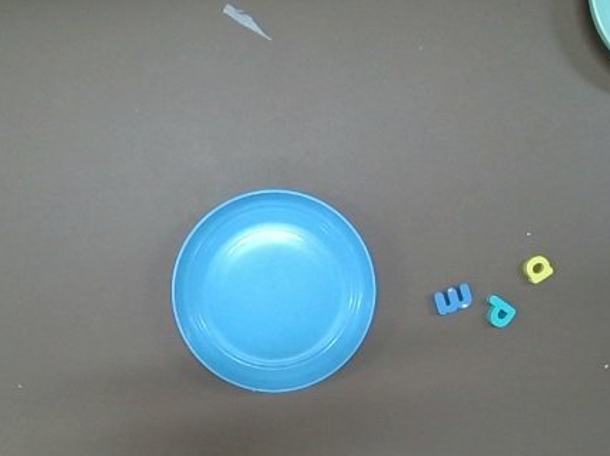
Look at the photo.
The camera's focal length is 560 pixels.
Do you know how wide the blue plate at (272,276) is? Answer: About 19.7 cm
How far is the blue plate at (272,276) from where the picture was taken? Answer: About 55.4 cm
